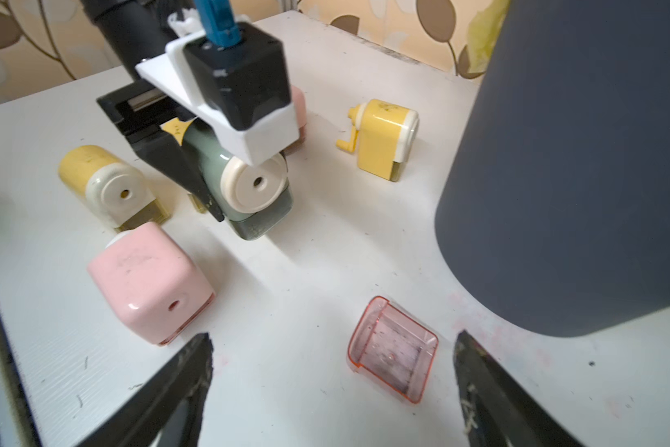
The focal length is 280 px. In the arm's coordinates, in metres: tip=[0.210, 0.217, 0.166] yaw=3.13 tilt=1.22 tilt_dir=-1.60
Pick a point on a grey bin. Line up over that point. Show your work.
Grey bin: at (572, 146)
Where the gripper would land: (328, 421)
Offset right in the image ≈ 0.123 m
Offset up in the image ≈ 0.089 m
Image right, in the arm's axes = (cos(yaw), sin(yaw)) = (cos(3.13), sin(3.13)) = (-1.000, 0.012)
Image up, in the arm's axes = (-sin(yaw), cos(yaw)) = (-0.012, -1.000)
Move = offset right × image right + offset up × image up = 0.123 × (-1.000, 0.012) + 0.089 × (-0.012, -1.000) = (-0.124, -0.088) m
New position = tip + move = (0.210, 0.217) + (-0.124, -0.088) = (0.086, 0.129) m
Distance to move = √((-0.124)² + (-0.088)²) = 0.152 m
Lined up already (within 0.02 m)? 0.152 ≥ 0.02, so no
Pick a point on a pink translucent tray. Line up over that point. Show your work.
Pink translucent tray: at (394, 348)
Where the gripper would land: (328, 421)
Offset right in the image ≈ 0.057 m
Offset up in the image ≈ 0.049 m
Image right, in the arm's axes = (cos(yaw), sin(yaw)) = (cos(3.13), sin(3.13)) = (-1.000, 0.012)
Image up, in the arm's axes = (-sin(yaw), cos(yaw)) = (-0.012, -1.000)
Move = offset right × image right + offset up × image up = 0.057 × (-1.000, 0.012) + 0.049 × (-0.012, -1.000) = (-0.058, -0.048) m
New position = tip + move = (0.210, 0.217) + (-0.058, -0.048) = (0.152, 0.169) m
Distance to move = √((-0.058)² + (-0.048)²) = 0.075 m
Lined up already (within 0.02 m)? 0.075 ≥ 0.02, so no
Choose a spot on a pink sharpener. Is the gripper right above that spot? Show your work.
Pink sharpener: at (146, 283)
Where the gripper would land: (328, 421)
Offset right in the image ≈ -0.132 m
Offset up in the image ≈ 0.063 m
Image right, in the arm's axes = (cos(yaw), sin(yaw)) = (cos(3.13), sin(3.13)) = (-1.000, 0.012)
Image up, in the arm's axes = (-sin(yaw), cos(yaw)) = (-0.012, -1.000)
Move = offset right × image right + offset up × image up = -0.132 × (-1.000, 0.012) + 0.063 × (-0.012, -1.000) = (0.131, -0.065) m
New position = tip + move = (0.210, 0.217) + (0.131, -0.065) = (0.341, 0.152) m
Distance to move = √(0.131² + (-0.065)²) = 0.146 m
Lined up (within 0.02 m)? 0.146 ≥ 0.02, so no
